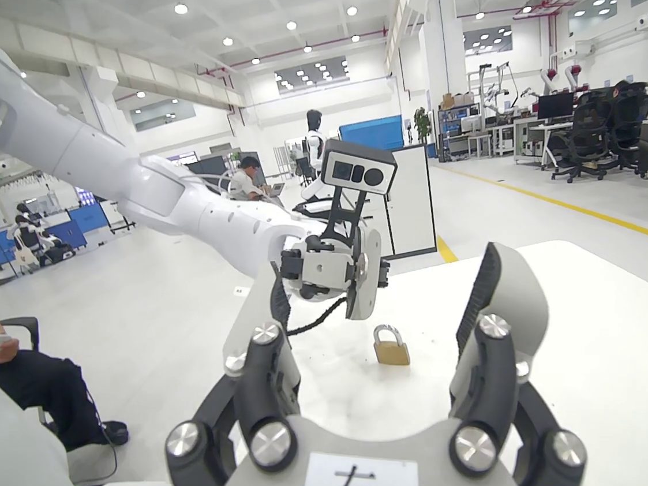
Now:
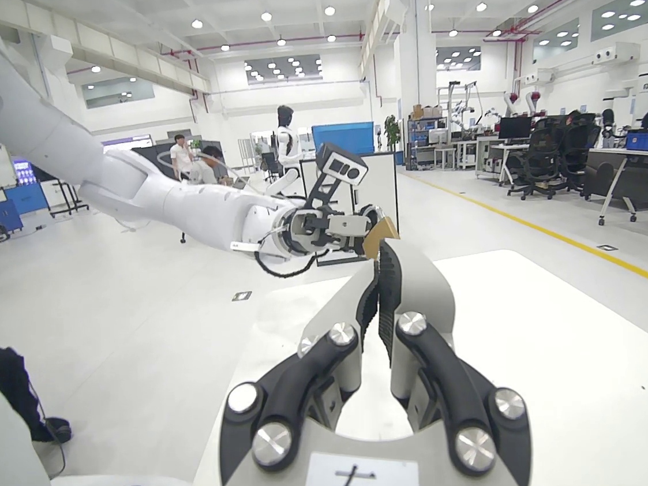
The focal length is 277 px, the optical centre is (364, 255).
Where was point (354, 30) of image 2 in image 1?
[377, 26]
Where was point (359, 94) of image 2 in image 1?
[386, 90]
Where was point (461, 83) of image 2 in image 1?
[492, 66]
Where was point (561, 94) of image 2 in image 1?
[604, 65]
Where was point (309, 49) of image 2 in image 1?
[335, 52]
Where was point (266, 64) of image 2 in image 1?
[295, 72]
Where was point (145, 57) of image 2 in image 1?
[183, 78]
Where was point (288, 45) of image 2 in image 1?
[314, 51]
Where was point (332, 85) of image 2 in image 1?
[359, 85]
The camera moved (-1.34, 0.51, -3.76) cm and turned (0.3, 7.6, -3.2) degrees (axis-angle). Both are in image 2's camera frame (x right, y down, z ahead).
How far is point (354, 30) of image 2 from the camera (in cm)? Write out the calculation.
Same point in image 1: (377, 26)
Lens distortion: too large to triangulate
Estimated depth ≈ 590.4 cm
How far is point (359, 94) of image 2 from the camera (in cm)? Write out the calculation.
Same point in image 1: (386, 90)
Lens distortion: small
Corrected for the turn = (386, 90) rotated by (-0.3, -7.6, 3.2) degrees = (358, 93)
Disparity in x = 358 - 359 = -1 px, too small to triangulate
Estimated depth ≈ 628.7 cm
